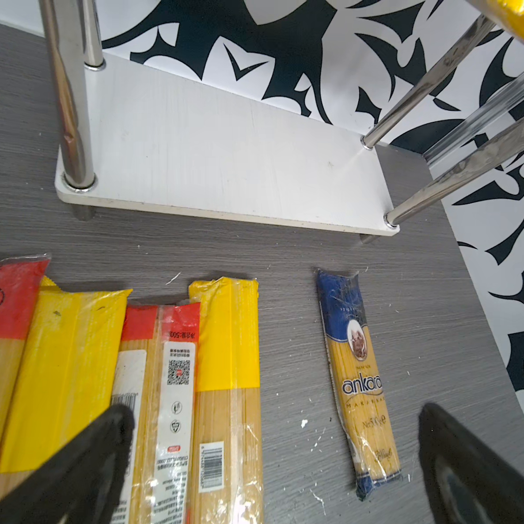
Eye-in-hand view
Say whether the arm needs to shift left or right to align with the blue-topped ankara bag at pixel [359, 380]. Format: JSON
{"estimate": "right"}
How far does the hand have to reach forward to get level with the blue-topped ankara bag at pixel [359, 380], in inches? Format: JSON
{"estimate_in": 9.0}
